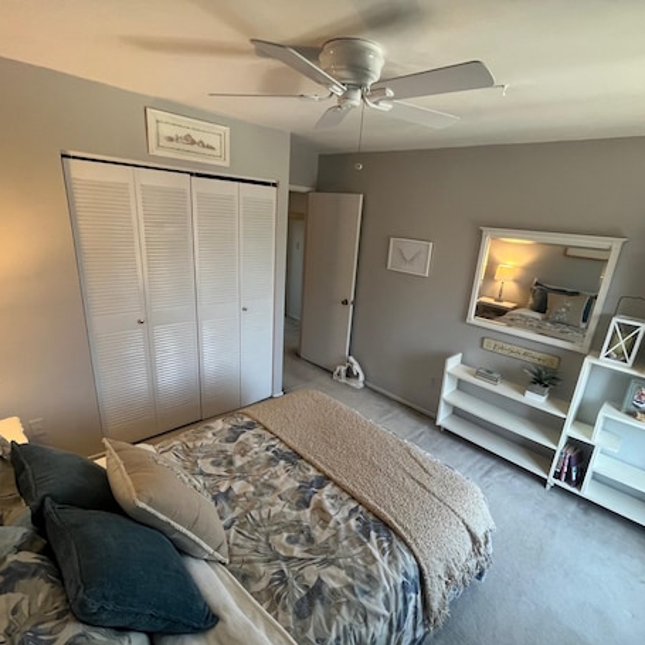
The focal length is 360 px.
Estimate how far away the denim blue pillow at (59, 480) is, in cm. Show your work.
Edge pixels: (12, 442), (120, 512)
Actual size: about 42.2 cm
Size in pixels = sqrt((120 - 12)^2 + (512 - 442)^2) = 129 px
Depth = focal length * actual size / size in pixels = 360 * 42.2 / 129 = 117.8 cm
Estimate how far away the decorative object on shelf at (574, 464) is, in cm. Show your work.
Edge pixels: (581, 442), (567, 485)
Actual size: about 31.8 cm
Size in pixels = sqrt((581 - 567)^2 + (485 - 442)^2) = 45 px
Depth = focal length * actual size / size in pixels = 360 * 31.8 / 45 = 254.4 cm
